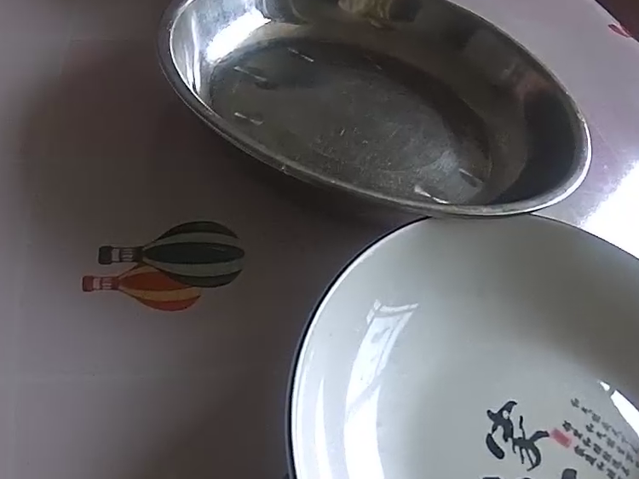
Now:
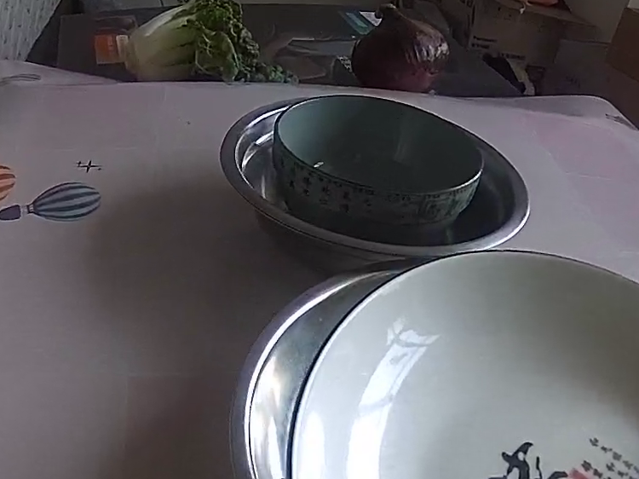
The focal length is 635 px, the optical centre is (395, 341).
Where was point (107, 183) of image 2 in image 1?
out of view
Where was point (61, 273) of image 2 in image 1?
out of view
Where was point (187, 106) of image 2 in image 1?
out of view
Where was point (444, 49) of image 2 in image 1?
out of view
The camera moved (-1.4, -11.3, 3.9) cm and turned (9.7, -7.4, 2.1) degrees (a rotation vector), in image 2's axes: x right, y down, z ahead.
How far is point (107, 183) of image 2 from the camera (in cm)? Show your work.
In image 1: out of view, so can't triangulate
Depth ≈ 35.7 cm
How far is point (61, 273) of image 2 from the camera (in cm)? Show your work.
In image 1: out of view, so can't triangulate
Depth ≈ 29.6 cm
